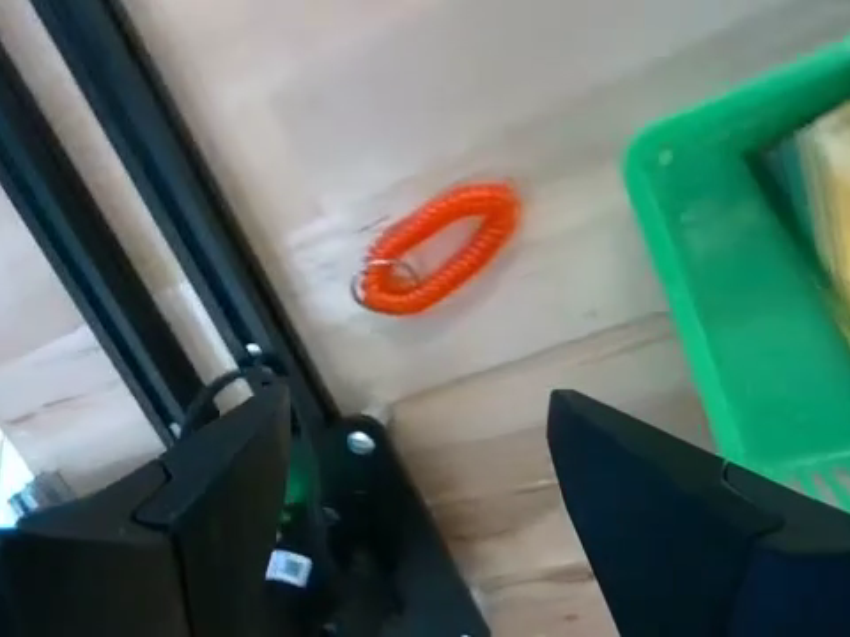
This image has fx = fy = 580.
Would turning the camera to the right make the green basket located at 799,425 drift toward the edge of the frame?
A. no
B. yes
A. no

Should a centred tool travel away from or towards the left side of the frame to grab the green basket located at 799,425?
A. towards
B. away from
B. away from

